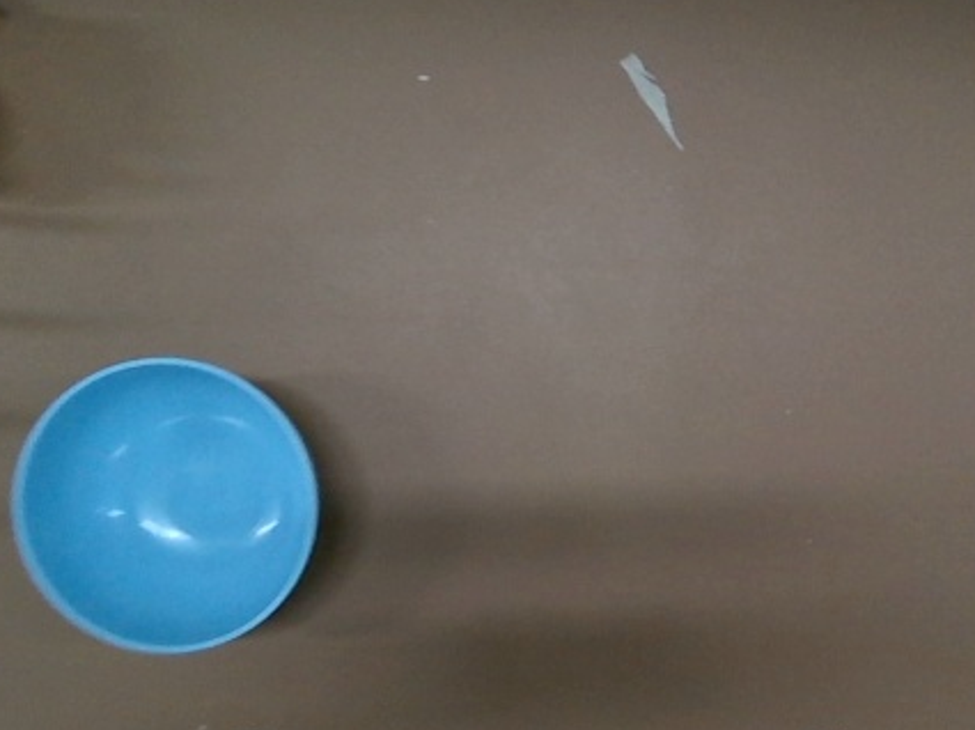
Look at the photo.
Gust hitting the blue bowl near (166, 483) on its outward-facing side: would it move right or left in the photo?
right
To push the blue bowl near (166, 483) off the farther of the photo's left and right edges, which side of it do I poke, left or right?
left
